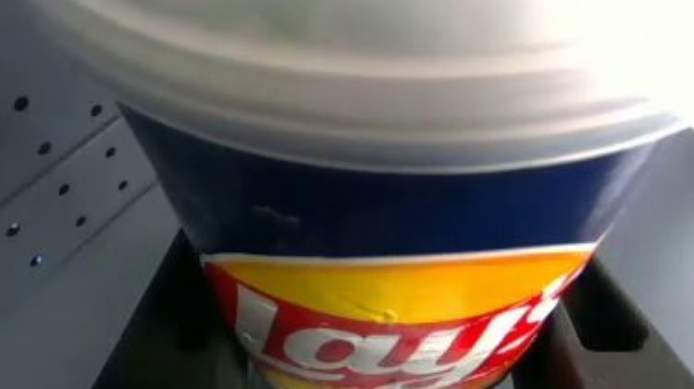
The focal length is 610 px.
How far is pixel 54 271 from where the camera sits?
9.93 inches

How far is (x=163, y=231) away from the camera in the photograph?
0.895 ft

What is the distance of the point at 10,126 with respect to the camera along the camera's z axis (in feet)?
0.678

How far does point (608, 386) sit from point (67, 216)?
0.228 metres

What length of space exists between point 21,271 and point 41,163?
1.88 inches

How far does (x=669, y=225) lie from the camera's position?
27.9cm

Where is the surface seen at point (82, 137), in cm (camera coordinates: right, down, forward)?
(-10.6, -2.3, 23.6)

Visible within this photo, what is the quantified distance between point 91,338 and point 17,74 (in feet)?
0.357

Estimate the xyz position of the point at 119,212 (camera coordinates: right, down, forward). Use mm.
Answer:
(-103, 8, 268)

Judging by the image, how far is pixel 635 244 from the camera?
27.3 cm

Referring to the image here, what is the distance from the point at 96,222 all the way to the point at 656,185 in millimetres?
262

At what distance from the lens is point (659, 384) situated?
7.3cm

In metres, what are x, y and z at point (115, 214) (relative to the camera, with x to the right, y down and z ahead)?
(-0.104, 0.009, 0.267)

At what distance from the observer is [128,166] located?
26.3 cm

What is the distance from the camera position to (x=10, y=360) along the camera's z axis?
235mm

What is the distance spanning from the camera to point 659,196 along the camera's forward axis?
0.950 ft
